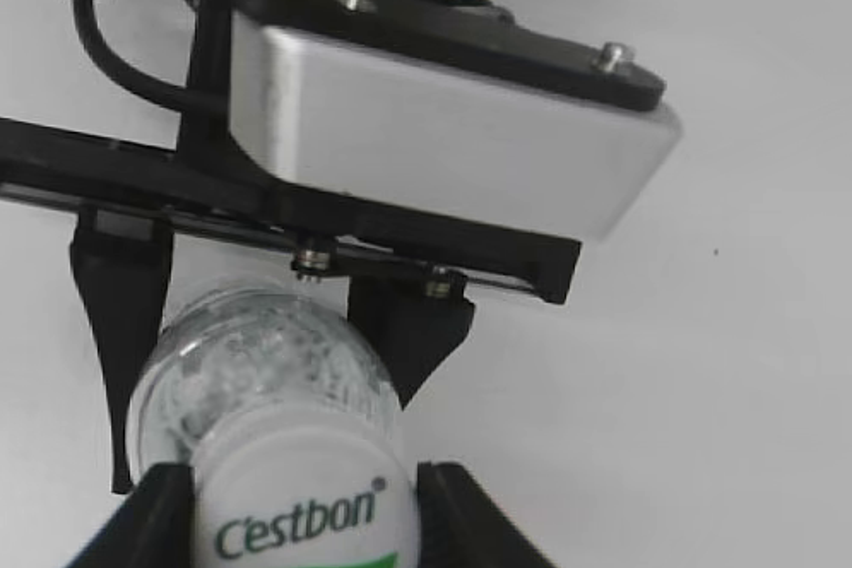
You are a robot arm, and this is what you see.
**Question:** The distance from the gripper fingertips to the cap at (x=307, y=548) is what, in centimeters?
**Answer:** 1.4 centimetres

